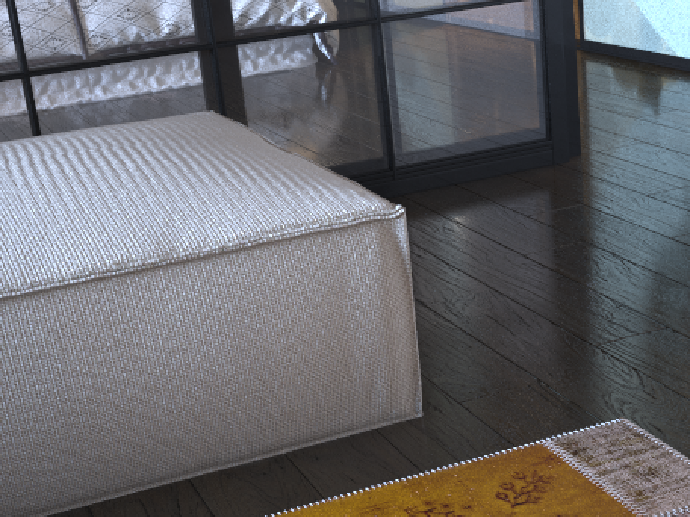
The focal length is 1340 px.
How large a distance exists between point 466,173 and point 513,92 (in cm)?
24

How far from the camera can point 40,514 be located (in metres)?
1.91

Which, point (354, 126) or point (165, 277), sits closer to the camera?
point (165, 277)

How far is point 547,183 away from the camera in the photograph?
339cm

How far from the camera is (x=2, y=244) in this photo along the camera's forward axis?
192cm

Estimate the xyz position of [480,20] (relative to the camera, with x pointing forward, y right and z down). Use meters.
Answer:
(3.41, 0.34, -0.59)

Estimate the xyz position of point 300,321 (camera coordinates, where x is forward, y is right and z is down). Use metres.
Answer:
(1.95, -0.06, 0.09)

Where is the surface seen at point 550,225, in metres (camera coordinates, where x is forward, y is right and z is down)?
(3.03, 0.46, -0.07)

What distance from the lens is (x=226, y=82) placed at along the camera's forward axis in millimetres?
3216

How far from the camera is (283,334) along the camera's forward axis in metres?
1.95

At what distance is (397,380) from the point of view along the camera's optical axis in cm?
205

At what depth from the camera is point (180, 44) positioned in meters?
3.16

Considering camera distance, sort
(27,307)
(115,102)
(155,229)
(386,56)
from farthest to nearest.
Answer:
(386,56), (115,102), (155,229), (27,307)

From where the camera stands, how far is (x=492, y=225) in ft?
10.1

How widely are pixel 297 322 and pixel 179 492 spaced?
0.98ft

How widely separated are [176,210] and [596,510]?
2.47ft

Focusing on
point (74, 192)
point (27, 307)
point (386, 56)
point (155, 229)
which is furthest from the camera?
point (386, 56)

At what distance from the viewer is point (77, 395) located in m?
1.85

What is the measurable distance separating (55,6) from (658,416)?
1.71 meters

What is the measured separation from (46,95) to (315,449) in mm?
1386

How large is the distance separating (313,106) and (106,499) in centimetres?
157

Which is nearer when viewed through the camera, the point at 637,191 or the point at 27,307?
the point at 27,307
